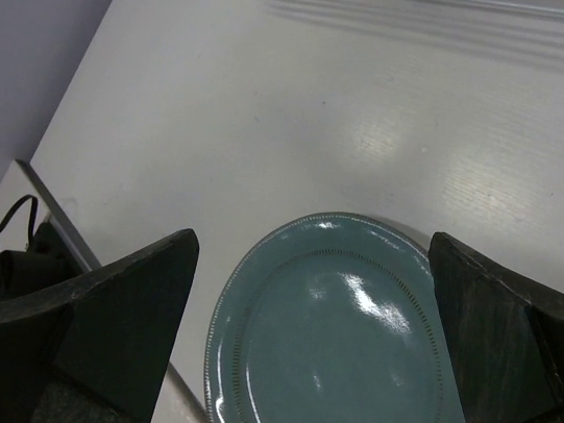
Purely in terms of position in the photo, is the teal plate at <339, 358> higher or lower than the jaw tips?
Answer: lower
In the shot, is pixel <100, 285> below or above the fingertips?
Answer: below
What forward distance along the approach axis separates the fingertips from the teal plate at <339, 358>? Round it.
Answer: 1 cm
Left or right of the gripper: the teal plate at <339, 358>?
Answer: right
